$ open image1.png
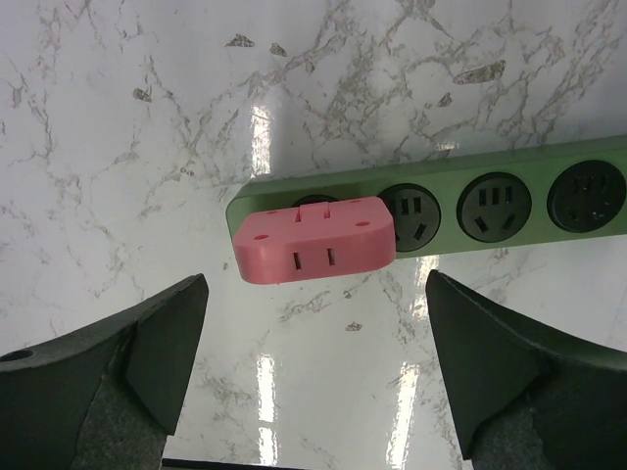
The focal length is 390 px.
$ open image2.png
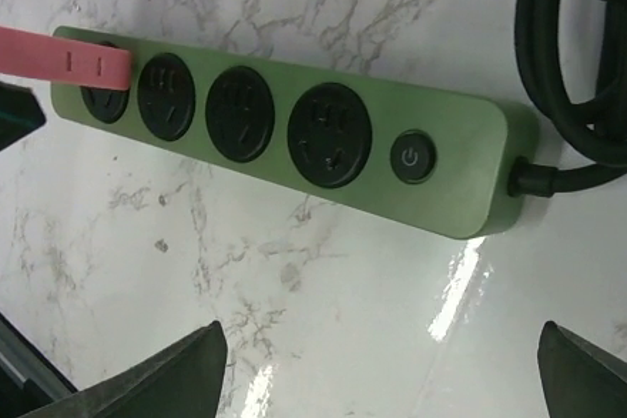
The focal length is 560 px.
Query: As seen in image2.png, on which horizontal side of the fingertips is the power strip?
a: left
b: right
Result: b
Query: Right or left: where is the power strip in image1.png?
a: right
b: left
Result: a
